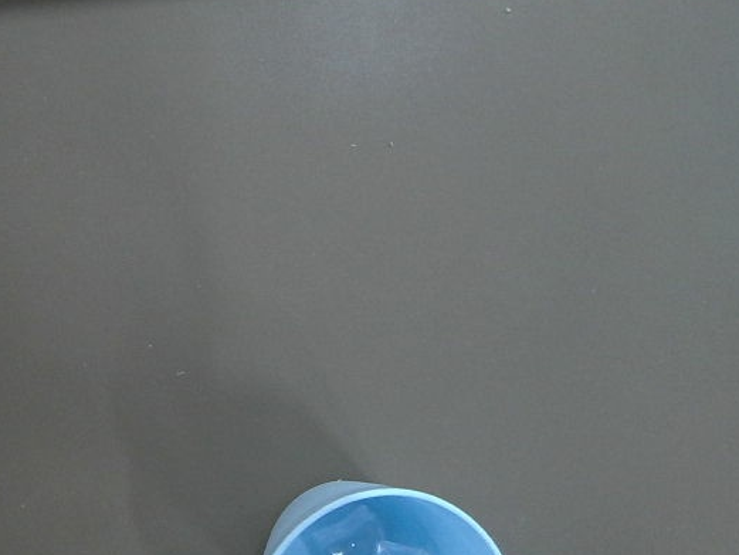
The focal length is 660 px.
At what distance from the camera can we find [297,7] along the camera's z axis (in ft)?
0.942

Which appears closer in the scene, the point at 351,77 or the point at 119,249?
the point at 119,249

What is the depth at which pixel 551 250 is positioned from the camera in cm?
29.5

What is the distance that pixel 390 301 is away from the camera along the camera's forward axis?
10.90 inches

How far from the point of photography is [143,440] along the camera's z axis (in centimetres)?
24.9

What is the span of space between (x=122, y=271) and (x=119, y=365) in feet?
0.120

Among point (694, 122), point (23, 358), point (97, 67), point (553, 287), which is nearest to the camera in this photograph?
point (23, 358)

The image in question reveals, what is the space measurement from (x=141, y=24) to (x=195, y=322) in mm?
126

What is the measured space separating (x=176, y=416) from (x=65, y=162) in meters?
0.109

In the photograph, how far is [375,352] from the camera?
272 mm

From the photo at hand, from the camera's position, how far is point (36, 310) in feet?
0.815

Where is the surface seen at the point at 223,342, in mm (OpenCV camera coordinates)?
(-58, 26, 261)

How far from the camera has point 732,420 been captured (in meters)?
0.300

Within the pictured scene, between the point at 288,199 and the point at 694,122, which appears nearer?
the point at 288,199

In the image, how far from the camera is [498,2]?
1.009ft

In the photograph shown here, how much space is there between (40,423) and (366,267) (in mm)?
140

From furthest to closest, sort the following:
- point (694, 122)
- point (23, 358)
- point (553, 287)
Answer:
1. point (694, 122)
2. point (553, 287)
3. point (23, 358)

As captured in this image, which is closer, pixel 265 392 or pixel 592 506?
pixel 265 392

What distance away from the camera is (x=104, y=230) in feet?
0.845

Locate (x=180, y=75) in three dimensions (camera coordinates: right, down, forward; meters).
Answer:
(-0.078, -0.084, 0.273)

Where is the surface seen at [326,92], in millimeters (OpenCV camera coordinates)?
(-18, -79, 284)

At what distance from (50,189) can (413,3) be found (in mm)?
175

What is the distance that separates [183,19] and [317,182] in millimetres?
89
